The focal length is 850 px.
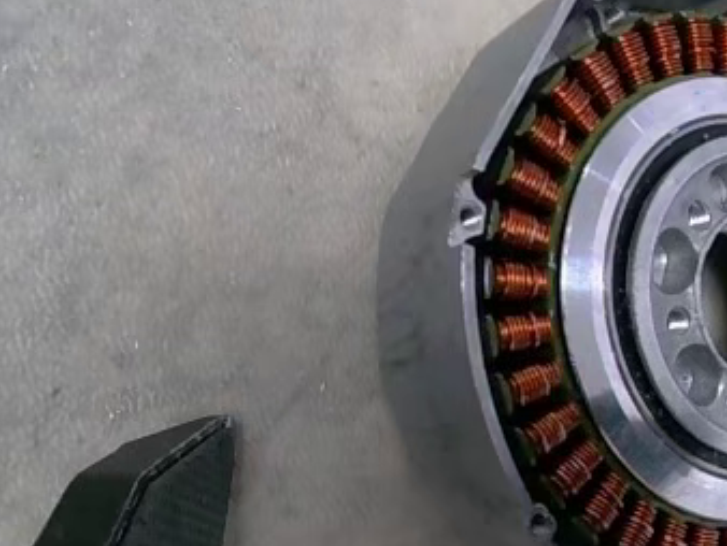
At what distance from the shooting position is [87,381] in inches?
3.74

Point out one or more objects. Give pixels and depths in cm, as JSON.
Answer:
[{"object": "motor housing", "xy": [586, 297], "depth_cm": 10.3}]

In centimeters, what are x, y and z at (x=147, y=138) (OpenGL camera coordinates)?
(-2.5, 1.5, -10.2)

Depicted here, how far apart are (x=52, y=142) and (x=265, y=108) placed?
0.085ft

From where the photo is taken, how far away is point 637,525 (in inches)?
4.01

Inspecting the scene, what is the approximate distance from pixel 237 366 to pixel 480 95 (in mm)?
45

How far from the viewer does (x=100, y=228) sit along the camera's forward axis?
0.10 meters

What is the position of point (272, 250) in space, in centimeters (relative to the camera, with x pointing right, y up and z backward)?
(-1.1, 0.3, -10.7)

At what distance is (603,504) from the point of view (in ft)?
0.33

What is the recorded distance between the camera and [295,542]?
0.334 feet

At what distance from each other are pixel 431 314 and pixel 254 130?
3.2 cm

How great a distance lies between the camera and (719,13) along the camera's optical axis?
0.406 feet

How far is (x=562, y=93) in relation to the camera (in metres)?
0.11

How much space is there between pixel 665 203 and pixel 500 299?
0.03 metres

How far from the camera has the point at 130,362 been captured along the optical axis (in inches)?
3.83
